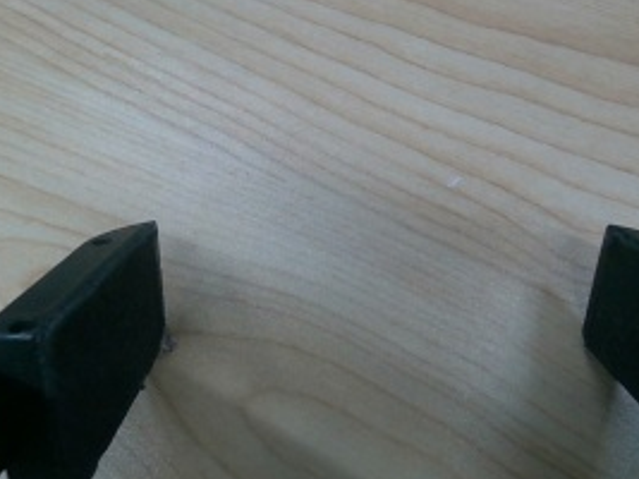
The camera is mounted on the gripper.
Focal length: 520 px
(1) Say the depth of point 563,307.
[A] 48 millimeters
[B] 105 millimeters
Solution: B
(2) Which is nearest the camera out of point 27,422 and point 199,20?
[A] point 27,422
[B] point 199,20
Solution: A
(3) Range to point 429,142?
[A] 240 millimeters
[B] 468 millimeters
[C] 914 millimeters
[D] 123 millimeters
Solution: D
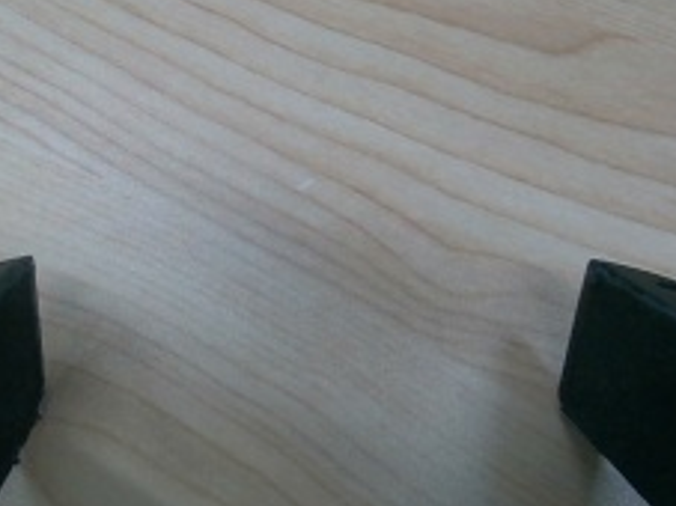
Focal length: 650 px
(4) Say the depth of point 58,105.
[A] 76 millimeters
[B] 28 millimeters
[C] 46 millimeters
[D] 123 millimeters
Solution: D
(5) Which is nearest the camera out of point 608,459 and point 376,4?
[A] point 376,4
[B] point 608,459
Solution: B
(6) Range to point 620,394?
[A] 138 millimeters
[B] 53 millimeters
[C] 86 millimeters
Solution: C
